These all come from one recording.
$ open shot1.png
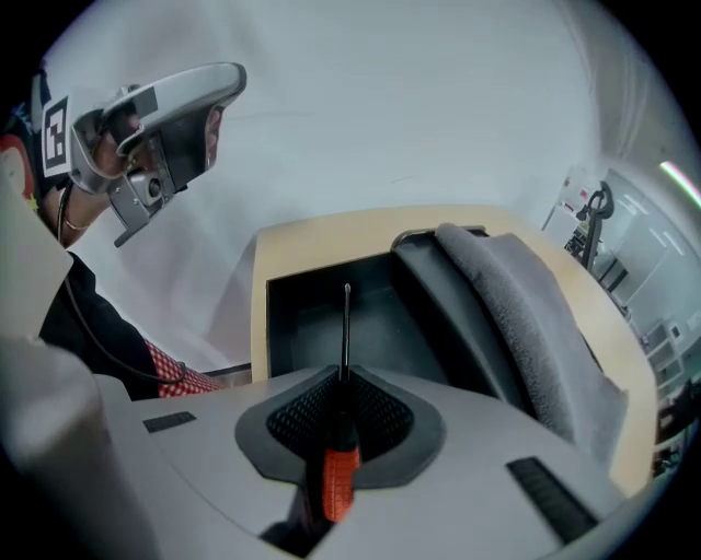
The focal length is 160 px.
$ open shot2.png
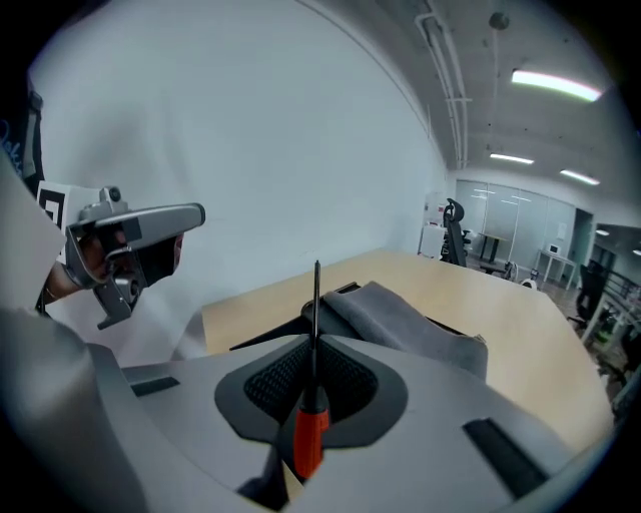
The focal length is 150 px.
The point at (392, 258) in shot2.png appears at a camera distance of 77.9 cm.
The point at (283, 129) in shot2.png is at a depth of 40.3 cm.
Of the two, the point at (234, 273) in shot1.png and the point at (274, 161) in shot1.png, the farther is the point at (234, 273) in shot1.png.
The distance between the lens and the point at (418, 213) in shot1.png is 43.6 cm.
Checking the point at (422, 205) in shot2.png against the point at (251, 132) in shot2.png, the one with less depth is the point at (251, 132) in shot2.png.
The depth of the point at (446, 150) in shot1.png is 37.3 cm.
